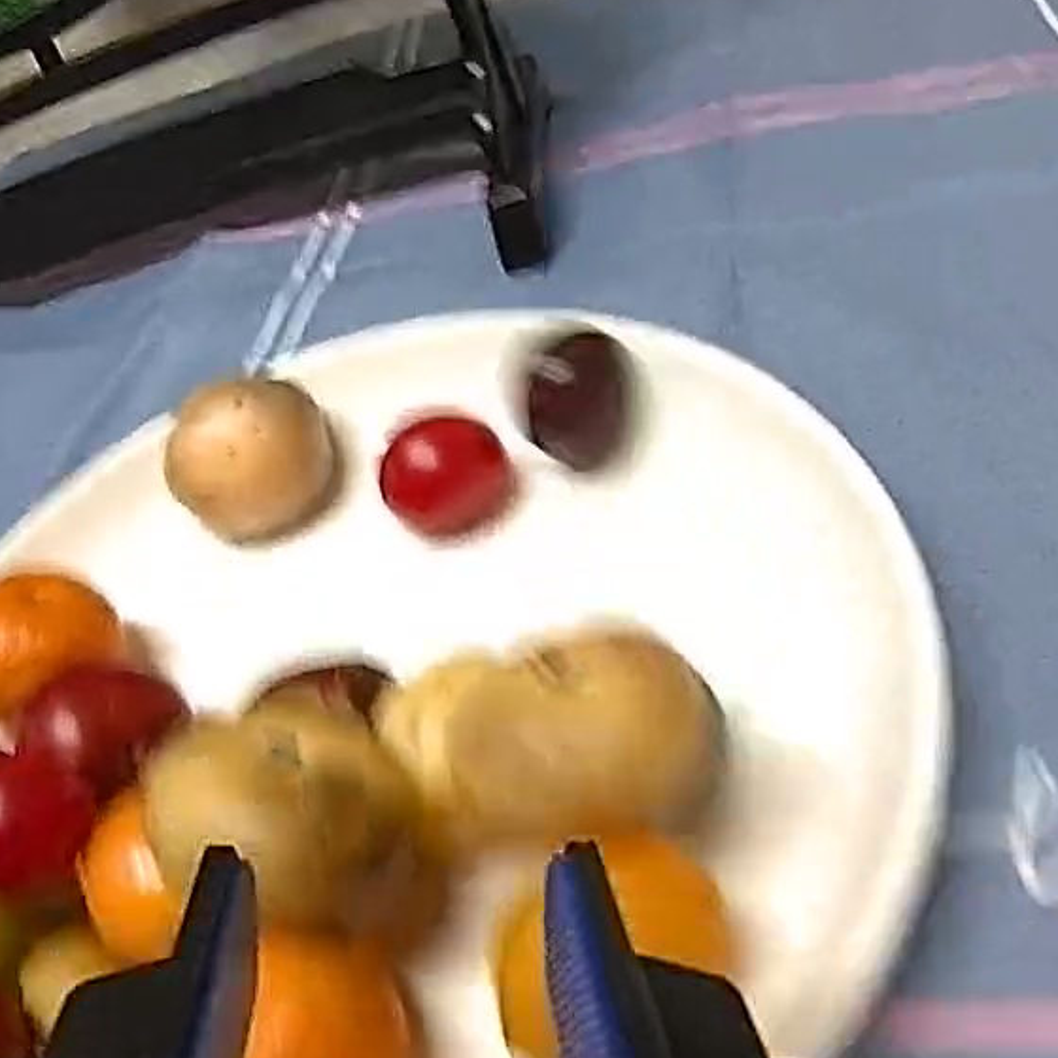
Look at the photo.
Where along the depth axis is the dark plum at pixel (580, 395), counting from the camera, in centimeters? 27.1 cm.
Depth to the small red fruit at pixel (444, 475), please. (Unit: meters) 0.277 m.
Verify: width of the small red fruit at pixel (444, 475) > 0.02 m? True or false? True.
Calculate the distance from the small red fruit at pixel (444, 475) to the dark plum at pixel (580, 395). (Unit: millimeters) 38 mm.
